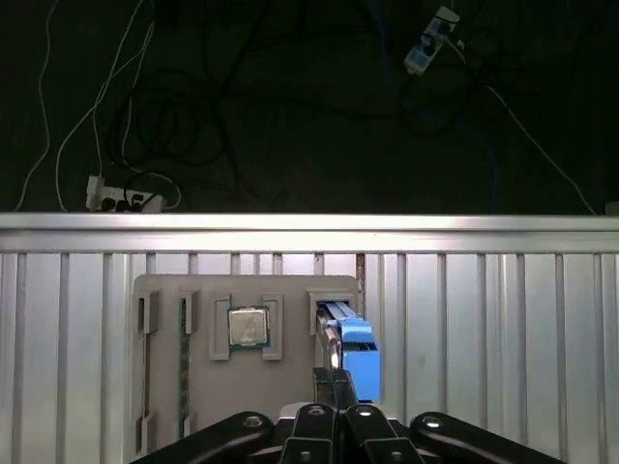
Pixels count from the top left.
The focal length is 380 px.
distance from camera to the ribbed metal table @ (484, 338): 36.8 centimetres
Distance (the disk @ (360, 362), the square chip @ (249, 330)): 15.7 centimetres
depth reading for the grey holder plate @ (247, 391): 34.8 centimetres
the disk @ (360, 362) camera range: 20.4 centimetres
